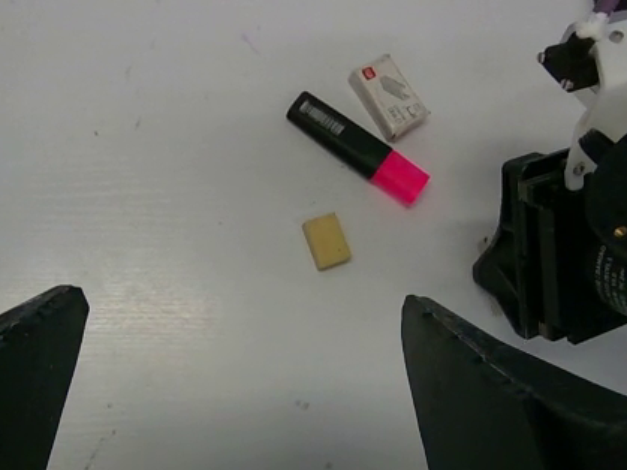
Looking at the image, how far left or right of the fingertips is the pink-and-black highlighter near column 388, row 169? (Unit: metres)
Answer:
right 0.087
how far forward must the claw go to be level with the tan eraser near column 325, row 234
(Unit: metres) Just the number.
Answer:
0.163
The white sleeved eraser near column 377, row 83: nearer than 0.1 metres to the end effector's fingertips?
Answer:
No
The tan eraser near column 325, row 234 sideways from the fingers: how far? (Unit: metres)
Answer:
right 0.045
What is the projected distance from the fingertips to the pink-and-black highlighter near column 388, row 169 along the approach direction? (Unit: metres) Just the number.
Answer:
0.202
